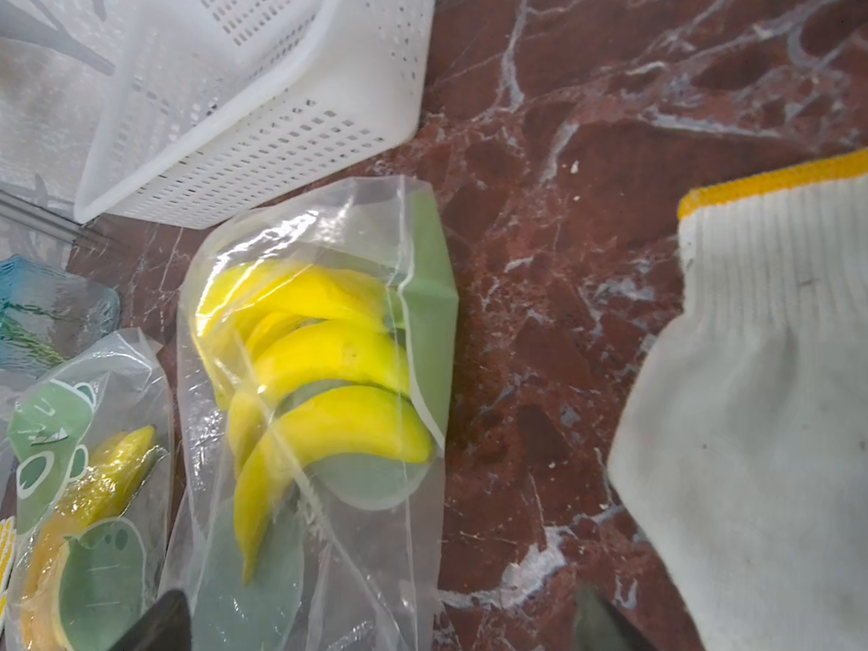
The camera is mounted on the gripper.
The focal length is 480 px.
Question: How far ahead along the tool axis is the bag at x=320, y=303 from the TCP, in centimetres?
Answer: 17.3 cm

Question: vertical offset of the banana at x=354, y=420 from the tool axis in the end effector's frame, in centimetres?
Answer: down 5.6 cm

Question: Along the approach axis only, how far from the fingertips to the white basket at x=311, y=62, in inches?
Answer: 6.9 in

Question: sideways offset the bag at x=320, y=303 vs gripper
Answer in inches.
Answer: left 1.3 in

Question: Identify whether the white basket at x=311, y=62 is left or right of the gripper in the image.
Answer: left

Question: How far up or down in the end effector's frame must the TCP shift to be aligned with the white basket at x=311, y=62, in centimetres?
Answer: up 9.6 cm

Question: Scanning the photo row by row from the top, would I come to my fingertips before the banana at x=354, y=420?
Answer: no

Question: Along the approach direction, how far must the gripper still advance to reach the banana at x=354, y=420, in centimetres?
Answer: 14.0 cm

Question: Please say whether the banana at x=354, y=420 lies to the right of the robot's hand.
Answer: no

